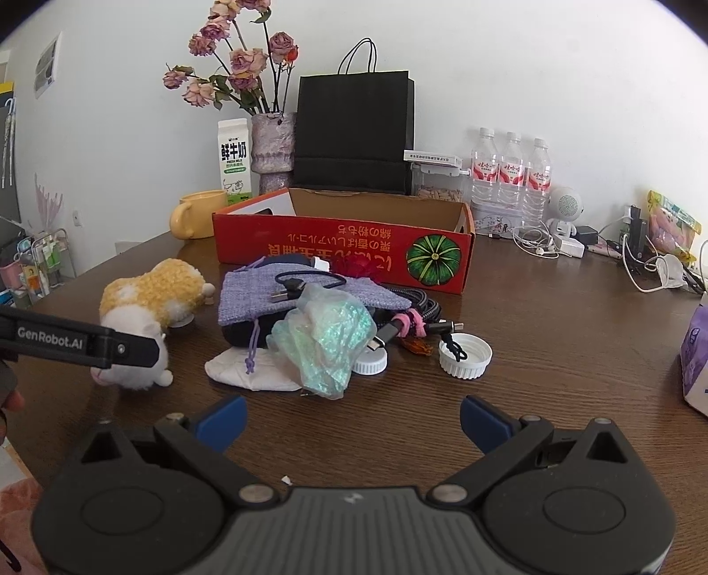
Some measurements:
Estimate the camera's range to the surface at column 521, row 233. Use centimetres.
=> About 60.9 centimetres
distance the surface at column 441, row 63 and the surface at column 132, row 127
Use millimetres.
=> About 1072 millimetres
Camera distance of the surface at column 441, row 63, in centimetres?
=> About 56.8 centimetres
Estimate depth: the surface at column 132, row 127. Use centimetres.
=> About 85.4 centimetres
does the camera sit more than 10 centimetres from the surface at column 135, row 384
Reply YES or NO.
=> YES
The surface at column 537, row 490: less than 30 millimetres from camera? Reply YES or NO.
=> NO
